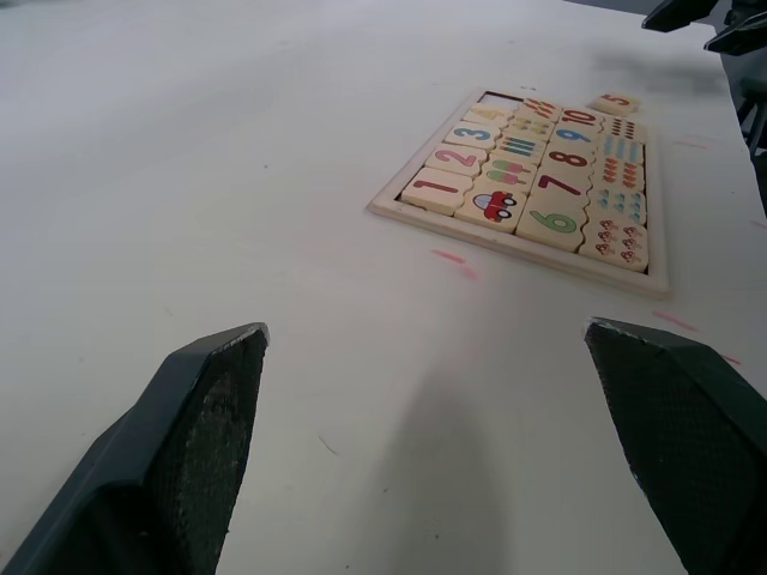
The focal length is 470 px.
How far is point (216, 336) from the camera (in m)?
0.085
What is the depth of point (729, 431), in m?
0.061
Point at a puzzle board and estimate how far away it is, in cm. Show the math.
Location: (539, 180)
Opposite edges: (424, 144), (663, 214)
Size in pixels = sqrt((663 - 424)**2 + (214 - 144)**2) = 249 px
Actual size ~ 13.0 cm
Distance = focal length * actual size / size in pixels = 470 * 13.0 / 249 = 24.5 cm
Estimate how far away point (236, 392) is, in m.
0.083
